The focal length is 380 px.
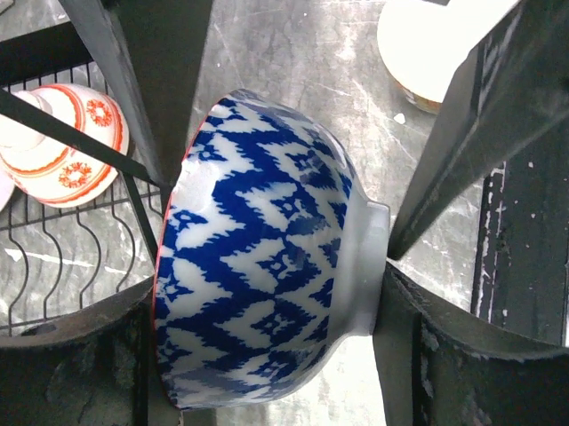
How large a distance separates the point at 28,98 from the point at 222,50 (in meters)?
0.17

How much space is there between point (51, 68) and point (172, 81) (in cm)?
33.5

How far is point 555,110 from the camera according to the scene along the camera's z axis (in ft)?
0.25

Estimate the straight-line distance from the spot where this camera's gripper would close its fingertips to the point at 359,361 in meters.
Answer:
0.19

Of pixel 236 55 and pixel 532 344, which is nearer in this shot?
pixel 532 344

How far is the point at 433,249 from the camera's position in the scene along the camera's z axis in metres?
0.30

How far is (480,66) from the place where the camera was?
0.306 ft

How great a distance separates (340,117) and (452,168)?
25.2 centimetres

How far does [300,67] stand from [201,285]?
0.31m

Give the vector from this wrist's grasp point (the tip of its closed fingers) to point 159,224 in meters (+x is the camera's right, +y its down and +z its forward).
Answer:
(-0.114, -0.008, 0.206)

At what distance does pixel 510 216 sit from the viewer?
0.29 m

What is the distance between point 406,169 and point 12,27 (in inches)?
18.22

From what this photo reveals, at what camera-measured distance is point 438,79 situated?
267mm

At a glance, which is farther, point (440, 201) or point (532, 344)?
point (440, 201)

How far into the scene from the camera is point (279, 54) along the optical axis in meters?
0.36

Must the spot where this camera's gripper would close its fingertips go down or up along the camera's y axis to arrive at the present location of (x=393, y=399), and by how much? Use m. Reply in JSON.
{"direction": "down", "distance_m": 0.033}

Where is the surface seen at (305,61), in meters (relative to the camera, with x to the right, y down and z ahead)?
(0.020, -0.141, 0.357)

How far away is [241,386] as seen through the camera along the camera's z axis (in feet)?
0.35

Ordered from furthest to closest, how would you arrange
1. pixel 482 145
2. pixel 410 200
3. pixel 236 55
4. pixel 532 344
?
pixel 236 55
pixel 410 200
pixel 482 145
pixel 532 344

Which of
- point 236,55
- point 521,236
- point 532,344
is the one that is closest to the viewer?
point 532,344

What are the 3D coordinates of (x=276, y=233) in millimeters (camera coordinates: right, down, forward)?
(-2, 5, 96)

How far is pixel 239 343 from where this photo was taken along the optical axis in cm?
9.7

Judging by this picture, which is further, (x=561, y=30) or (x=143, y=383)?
(x=143, y=383)

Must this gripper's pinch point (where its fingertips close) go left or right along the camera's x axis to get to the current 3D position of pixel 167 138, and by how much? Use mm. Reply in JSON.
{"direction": "left", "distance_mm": 42}

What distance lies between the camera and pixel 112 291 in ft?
1.16

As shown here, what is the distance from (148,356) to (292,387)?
45 mm

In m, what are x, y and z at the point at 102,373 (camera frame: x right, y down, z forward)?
(-0.034, 0.030, 0.073)
